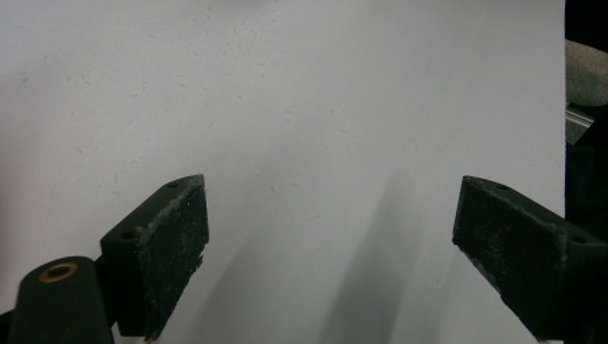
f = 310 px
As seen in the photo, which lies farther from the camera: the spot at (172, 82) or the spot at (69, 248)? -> the spot at (172, 82)
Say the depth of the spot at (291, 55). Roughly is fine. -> 7 inches
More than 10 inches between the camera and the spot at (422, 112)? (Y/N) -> N
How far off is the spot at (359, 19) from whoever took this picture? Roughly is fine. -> 8 inches
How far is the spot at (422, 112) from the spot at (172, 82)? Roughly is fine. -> 5 inches
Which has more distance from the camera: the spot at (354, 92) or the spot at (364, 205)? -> the spot at (354, 92)
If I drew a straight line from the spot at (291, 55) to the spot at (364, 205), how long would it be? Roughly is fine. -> 4 inches
